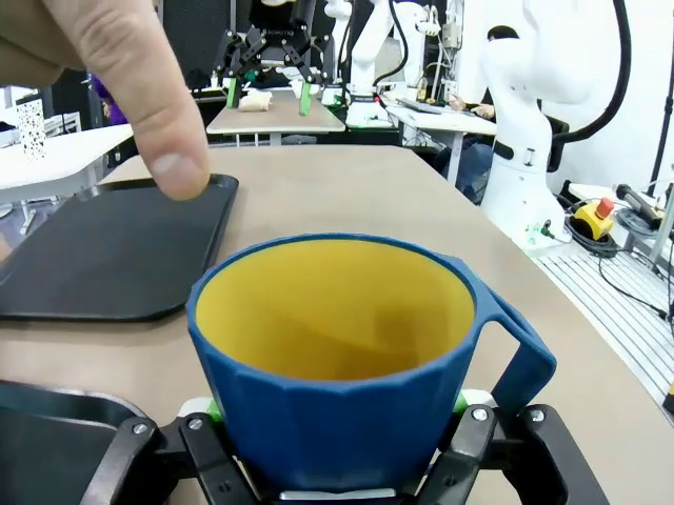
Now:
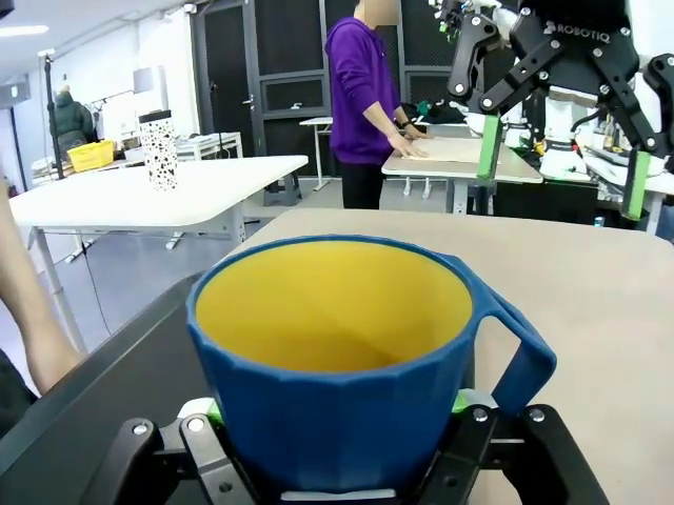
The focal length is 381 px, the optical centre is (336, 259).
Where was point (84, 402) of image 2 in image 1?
[36, 249]
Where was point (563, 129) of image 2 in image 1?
[365, 85]
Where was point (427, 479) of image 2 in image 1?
on the gripper
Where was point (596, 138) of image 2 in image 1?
[409, 91]
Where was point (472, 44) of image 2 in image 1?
[225, 45]
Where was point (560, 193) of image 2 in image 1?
[367, 138]
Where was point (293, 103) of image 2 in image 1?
hidden
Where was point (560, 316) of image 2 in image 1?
[296, 182]
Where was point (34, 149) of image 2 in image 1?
out of view
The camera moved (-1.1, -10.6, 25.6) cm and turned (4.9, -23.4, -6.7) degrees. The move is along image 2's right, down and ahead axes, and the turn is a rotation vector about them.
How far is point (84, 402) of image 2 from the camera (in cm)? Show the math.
Match in image 1: (36, 249)
Lens distortion: too large to triangulate
Depth ≈ 21.0 cm
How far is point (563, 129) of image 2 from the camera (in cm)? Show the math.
Match in image 1: (365, 85)
Lens distortion: too large to triangulate
Depth ≈ 124.4 cm
